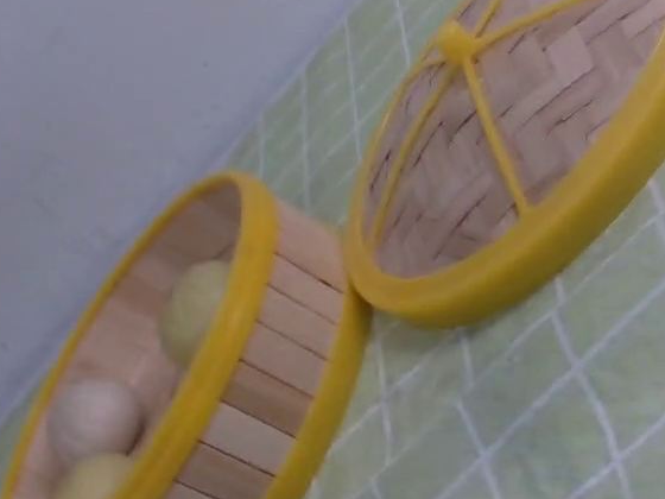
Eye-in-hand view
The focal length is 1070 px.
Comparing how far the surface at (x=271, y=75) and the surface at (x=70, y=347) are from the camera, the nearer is the surface at (x=70, y=347).
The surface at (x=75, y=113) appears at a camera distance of 840 mm.
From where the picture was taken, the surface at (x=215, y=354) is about 453 mm away.
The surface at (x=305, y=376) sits 471 mm from the camera.
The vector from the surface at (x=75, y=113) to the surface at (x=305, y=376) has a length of 435 mm.
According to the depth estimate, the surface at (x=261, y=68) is 820 mm from the camera.
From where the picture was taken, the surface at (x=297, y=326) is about 477 mm away.
